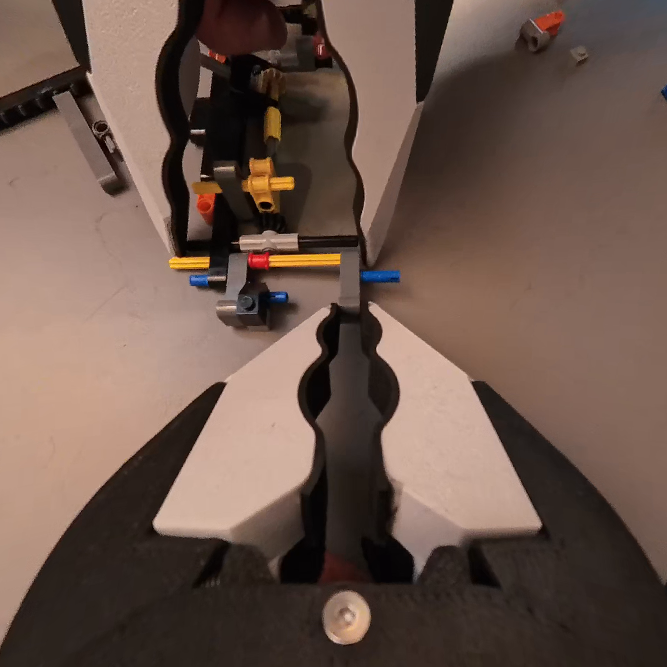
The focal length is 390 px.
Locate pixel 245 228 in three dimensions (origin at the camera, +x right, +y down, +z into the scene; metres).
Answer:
(-0.037, -0.045, 0.170)

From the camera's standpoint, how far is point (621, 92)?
20.7cm

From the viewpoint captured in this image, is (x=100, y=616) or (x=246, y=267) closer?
(x=100, y=616)

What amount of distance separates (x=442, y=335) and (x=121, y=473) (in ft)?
0.415

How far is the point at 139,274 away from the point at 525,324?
165 mm

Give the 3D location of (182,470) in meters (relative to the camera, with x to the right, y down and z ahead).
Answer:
(-0.028, 0.026, 0.073)

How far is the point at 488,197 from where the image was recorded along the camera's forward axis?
184 mm

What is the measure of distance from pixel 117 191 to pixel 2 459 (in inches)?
4.57

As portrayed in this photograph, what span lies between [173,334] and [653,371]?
0.661ft

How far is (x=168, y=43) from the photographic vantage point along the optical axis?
11.5 centimetres

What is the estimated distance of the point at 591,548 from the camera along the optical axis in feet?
0.189

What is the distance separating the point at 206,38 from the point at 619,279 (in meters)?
0.198

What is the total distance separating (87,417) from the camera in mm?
148

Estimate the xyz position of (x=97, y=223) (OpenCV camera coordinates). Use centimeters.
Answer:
(-10.1, -4.7, 17.3)

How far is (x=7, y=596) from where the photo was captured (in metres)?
0.130

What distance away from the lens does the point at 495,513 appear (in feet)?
0.207

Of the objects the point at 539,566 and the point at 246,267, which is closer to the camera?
the point at 539,566

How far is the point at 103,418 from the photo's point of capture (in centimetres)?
14.8

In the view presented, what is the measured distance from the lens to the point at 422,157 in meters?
0.190

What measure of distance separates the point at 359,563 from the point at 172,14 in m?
0.177

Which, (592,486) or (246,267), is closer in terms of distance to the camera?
(592,486)
